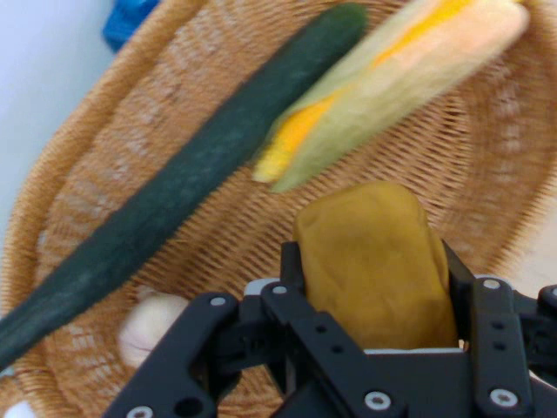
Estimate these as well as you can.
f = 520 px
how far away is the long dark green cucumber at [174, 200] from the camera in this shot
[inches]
12.4 inches

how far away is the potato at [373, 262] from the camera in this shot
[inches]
6.4 inches

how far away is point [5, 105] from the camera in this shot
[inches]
19.7 inches

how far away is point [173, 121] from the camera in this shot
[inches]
15.0 inches

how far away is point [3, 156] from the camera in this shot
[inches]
19.8 inches

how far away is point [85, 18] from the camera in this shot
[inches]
20.1 inches

